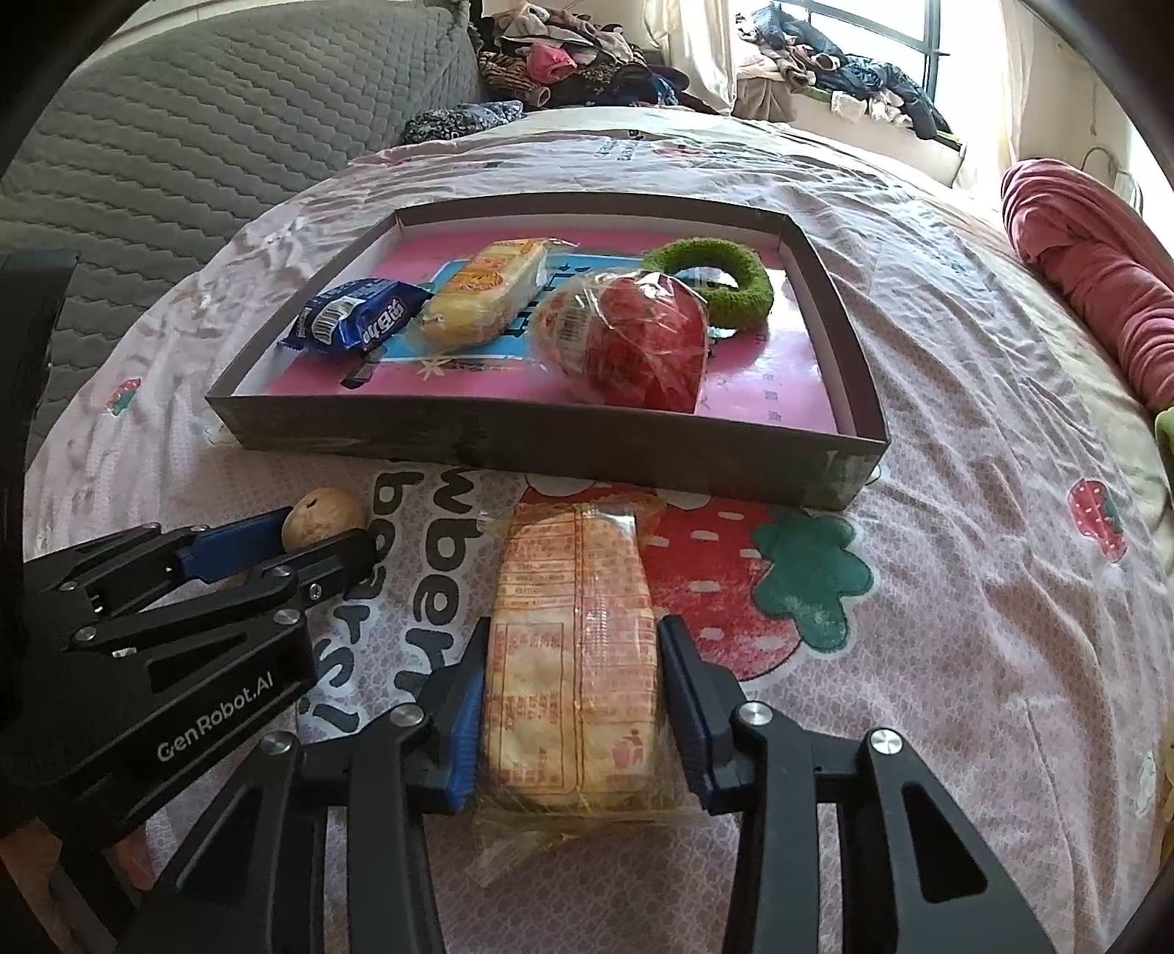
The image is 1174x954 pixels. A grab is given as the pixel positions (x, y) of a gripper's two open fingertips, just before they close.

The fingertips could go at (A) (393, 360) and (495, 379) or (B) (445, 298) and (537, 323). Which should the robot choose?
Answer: B

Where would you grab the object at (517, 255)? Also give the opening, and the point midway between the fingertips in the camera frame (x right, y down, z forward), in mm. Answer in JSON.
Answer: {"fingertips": [[413, 327], [527, 343]], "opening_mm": 69, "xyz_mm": [-57, -86, 200]}

